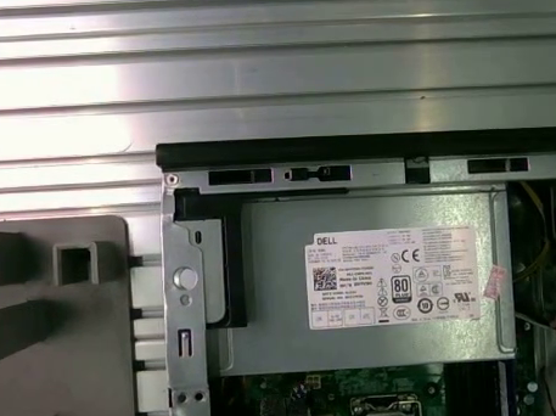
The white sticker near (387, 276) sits 8.4in from the camera.
